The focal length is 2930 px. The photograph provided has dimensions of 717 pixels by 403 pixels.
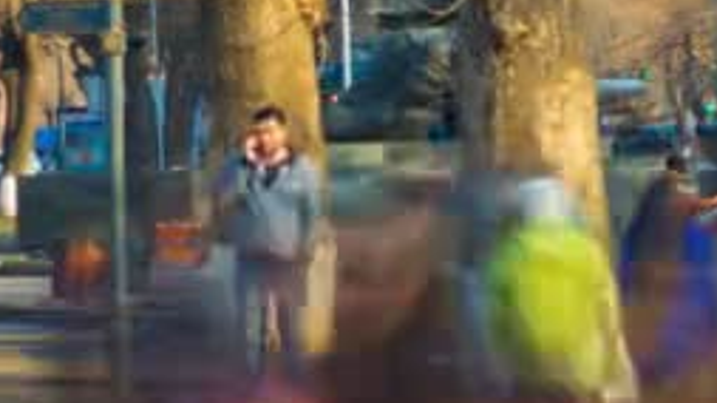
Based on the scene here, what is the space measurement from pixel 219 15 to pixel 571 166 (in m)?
4.58

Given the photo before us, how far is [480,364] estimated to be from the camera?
6510mm

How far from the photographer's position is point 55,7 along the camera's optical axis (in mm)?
16968

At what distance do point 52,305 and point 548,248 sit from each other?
17.4 meters

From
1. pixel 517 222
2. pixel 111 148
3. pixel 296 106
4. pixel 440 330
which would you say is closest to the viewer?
pixel 440 330

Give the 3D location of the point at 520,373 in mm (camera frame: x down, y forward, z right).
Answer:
(409, 6972, 385)

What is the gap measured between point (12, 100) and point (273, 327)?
38069mm

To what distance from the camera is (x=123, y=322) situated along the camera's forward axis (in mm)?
12379

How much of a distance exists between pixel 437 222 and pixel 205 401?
2.81 metres

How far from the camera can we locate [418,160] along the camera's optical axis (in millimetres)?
23877

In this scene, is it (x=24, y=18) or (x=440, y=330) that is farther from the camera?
(x=24, y=18)

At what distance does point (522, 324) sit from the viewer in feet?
25.9

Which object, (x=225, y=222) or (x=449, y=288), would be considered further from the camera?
(x=225, y=222)

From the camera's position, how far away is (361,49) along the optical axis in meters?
48.1

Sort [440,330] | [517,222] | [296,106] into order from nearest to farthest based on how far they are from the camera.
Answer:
[440,330] → [517,222] → [296,106]

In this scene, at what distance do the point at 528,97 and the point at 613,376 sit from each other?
22.2 feet

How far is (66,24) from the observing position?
1692 cm

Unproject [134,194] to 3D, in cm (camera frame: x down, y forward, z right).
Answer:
(-6, 2673, -203)

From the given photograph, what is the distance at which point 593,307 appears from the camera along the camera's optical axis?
9.84 metres

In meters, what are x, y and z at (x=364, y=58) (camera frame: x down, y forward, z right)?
(-2.01, 41.22, 0.08)

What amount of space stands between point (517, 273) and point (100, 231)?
58.4ft

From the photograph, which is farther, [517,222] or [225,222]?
[225,222]

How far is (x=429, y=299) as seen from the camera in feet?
21.6
